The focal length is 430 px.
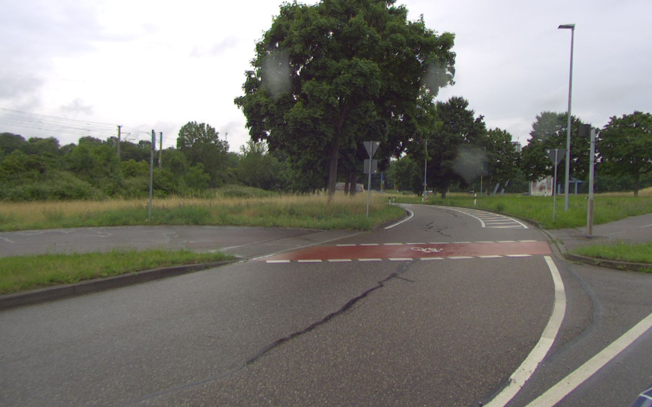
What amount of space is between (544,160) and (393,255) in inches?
2614

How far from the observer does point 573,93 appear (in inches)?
772

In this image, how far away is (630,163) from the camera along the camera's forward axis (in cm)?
6476

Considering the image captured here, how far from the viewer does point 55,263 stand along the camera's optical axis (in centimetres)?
710

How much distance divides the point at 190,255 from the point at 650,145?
72446 millimetres

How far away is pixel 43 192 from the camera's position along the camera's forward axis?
132 feet

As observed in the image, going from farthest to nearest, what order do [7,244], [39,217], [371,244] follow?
[39,217], [371,244], [7,244]

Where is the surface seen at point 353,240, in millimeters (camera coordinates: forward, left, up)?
(12954, -831, -1064)

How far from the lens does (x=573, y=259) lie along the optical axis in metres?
8.87

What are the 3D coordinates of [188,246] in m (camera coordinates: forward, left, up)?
(10.49, 3.42, -1.03)

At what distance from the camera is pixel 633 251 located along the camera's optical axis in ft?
29.3

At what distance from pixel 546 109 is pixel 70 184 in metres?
69.8

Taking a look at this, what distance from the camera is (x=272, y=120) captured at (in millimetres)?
19156

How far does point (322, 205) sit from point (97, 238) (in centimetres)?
1200

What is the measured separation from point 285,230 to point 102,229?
5.61m

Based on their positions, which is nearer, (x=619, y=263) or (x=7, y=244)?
(x=619, y=263)

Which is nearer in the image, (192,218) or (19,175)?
(192,218)

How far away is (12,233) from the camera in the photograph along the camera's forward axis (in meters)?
10.5

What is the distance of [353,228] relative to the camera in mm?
16141

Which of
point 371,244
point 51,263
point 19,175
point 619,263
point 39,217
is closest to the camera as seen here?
point 51,263

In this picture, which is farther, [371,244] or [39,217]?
[39,217]

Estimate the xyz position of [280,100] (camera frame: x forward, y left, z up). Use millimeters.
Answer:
(18379, 1984, 4334)

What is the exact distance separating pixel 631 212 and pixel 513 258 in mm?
15613
